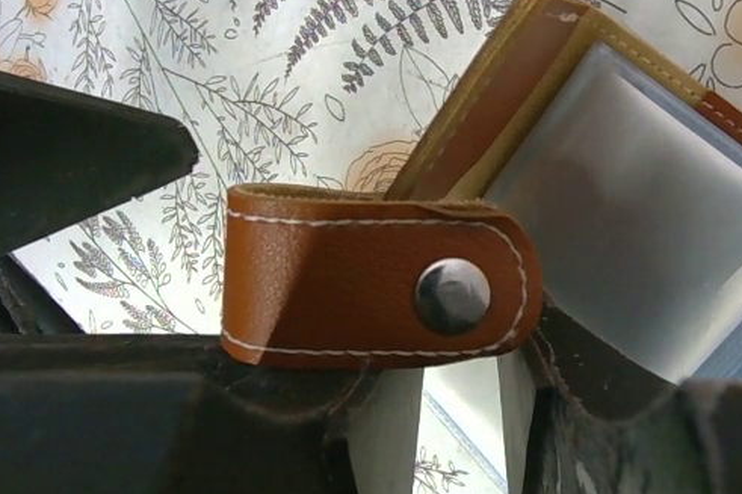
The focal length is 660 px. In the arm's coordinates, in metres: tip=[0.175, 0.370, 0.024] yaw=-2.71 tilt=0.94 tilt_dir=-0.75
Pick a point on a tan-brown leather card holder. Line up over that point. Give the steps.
Tan-brown leather card holder: at (553, 26)
Going straight down, the gripper lands at: (460, 272)
Gap right in the picture ≈ 0.026 m
Gap up in the picture ≈ 0.051 m
Picture right, in the arm's axes = (cos(yaw), sin(yaw)) = (cos(-2.71), sin(-2.71)) = (-0.908, -0.418)
Picture up, in the arm's axes = (-sin(yaw), cos(yaw)) = (0.418, -0.908)
Move = gap right × picture right + gap up × picture up = 0.026 × (-0.908, -0.418) + 0.051 × (0.418, -0.908) = (-0.002, -0.057) m
Target = tip + move = (0.175, 0.370) + (-0.002, -0.057) = (0.173, 0.313) m
Distance to move = √((-0.002)² + (-0.057)²) = 0.057 m
Lined up already (within 0.02 m)? 0.057 ≥ 0.02, so no
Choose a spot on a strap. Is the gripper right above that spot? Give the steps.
Strap: at (331, 251)
Going straight down, the gripper lands at: (460, 272)
Gap right in the picture ≈ 0.020 m, ignoring height (the point only appears left of the landing spot because of the viewpoint)
Gap up in the picture ≈ 0.014 m
Picture right, in the arm's axes = (cos(yaw), sin(yaw)) = (cos(-2.71), sin(-2.71)) = (-0.908, -0.418)
Picture up, in the arm's axes = (-sin(yaw), cos(yaw)) = (0.418, -0.908)
Move = gap right × picture right + gap up × picture up = 0.020 × (-0.908, -0.418) + 0.014 × (0.418, -0.908) = (-0.012, -0.021) m
Target = tip + move = (0.175, 0.370) + (-0.012, -0.021) = (0.163, 0.349) m
Distance to move = √((-0.012)² + (-0.021)²) = 0.024 m
Lined up (within 0.02 m)? 0.024 ≥ 0.02, so no
